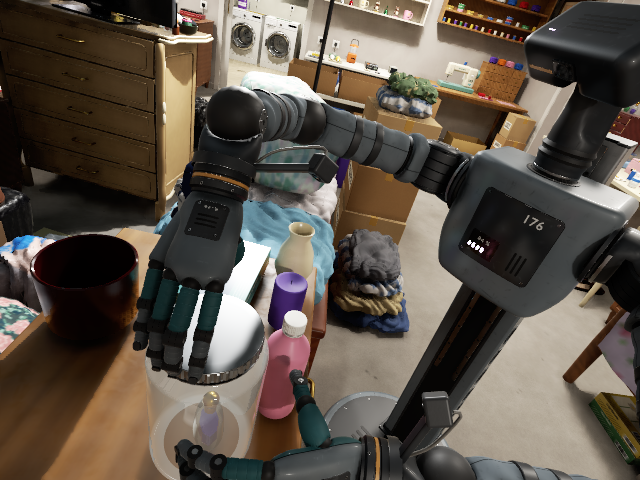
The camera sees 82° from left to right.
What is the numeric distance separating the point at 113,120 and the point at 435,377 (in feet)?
6.386

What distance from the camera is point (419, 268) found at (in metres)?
2.408

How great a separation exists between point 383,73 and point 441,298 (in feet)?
10.509

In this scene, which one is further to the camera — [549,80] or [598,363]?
[598,363]

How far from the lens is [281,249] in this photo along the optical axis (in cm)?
79.5

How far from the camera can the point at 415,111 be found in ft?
6.386

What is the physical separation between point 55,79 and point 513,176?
2.201 metres

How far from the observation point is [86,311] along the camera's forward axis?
1.851ft

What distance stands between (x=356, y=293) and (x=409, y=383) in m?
0.773

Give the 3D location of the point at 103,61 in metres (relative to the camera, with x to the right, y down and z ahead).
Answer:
(-1.042, -0.859, 1.782)

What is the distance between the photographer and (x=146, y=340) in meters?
0.337

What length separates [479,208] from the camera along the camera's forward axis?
24.05 inches

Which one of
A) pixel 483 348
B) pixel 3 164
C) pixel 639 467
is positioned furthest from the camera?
pixel 3 164

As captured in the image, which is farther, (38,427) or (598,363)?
(598,363)

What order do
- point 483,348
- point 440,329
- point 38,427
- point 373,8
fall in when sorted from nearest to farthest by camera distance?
point 38,427, point 483,348, point 440,329, point 373,8

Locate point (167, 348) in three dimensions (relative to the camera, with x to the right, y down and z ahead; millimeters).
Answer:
(-133, 94, 322)

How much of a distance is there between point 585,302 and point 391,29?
376.2 centimetres

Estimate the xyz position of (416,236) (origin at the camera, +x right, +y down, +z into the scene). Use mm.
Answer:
(720, -26, 2764)

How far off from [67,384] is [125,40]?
1.709 m

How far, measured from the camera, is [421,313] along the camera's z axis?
203.5 centimetres

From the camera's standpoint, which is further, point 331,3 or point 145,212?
point 145,212

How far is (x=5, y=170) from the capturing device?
1.923 m

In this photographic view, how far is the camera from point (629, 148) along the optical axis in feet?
1.932
